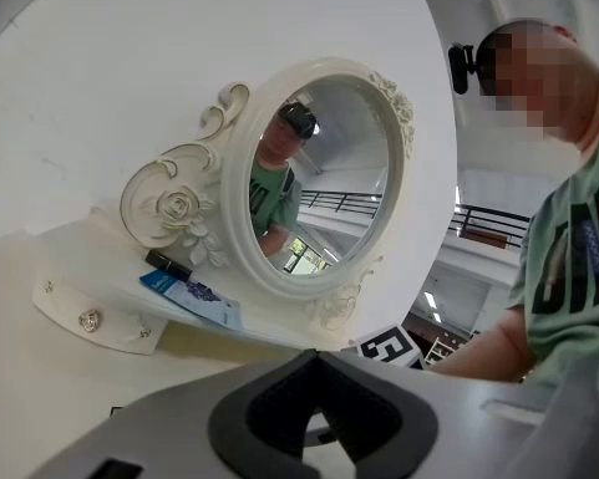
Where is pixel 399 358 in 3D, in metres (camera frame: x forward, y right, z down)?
(0.145, 0.096, 0.114)

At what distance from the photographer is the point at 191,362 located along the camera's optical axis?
9.24 inches

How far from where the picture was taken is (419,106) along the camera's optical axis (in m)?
0.59

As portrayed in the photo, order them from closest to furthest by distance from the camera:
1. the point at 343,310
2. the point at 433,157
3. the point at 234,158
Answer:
the point at 234,158 → the point at 343,310 → the point at 433,157

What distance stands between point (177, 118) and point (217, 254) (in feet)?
0.83

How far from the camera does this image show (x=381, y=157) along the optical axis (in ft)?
1.95

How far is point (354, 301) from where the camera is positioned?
1.960ft

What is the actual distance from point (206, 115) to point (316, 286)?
44.7cm

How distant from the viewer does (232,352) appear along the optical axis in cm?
32.9

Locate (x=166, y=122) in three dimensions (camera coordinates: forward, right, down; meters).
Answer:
(0.265, -0.228, -0.205)

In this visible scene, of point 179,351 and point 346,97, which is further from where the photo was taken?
point 346,97

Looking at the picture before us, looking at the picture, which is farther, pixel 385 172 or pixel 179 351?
pixel 385 172

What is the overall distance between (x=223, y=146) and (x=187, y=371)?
35.6 cm

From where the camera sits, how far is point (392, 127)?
0.54 metres

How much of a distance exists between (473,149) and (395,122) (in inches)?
201.26

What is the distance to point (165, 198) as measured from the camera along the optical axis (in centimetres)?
25.3

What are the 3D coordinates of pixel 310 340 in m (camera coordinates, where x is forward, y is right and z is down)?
(0.432, 0.026, 0.255)

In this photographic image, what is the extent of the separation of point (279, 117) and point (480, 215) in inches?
164.60

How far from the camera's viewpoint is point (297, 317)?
0.47 m

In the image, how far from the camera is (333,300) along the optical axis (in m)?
0.54

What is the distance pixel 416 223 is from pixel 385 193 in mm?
265

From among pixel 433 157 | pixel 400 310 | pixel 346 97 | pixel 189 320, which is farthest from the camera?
pixel 400 310
